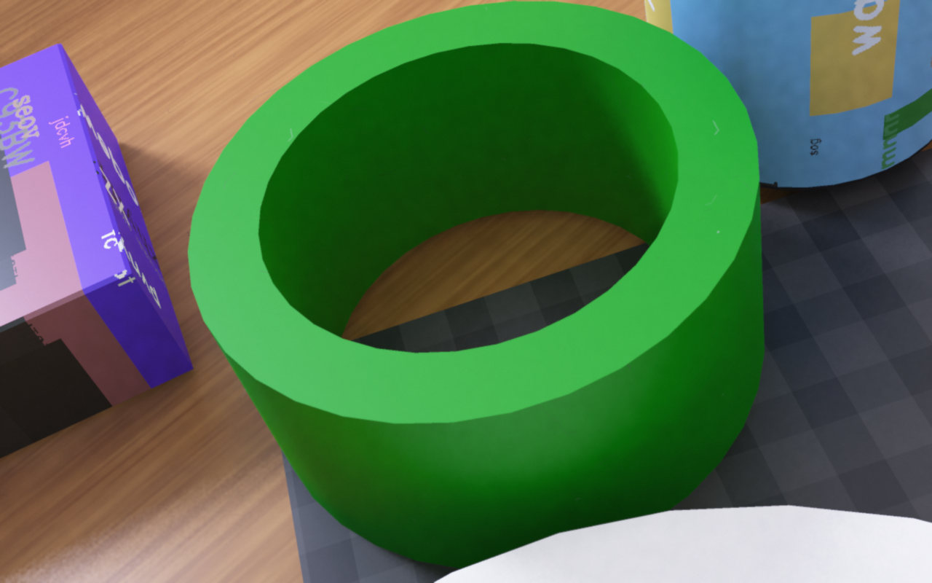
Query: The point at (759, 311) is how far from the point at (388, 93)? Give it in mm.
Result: 85
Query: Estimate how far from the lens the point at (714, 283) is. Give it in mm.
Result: 183
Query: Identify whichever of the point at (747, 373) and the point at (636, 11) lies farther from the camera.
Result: point at (636, 11)
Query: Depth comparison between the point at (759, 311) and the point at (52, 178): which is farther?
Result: point at (52, 178)
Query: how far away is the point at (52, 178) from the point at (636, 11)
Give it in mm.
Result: 153
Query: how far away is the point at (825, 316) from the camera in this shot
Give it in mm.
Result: 233
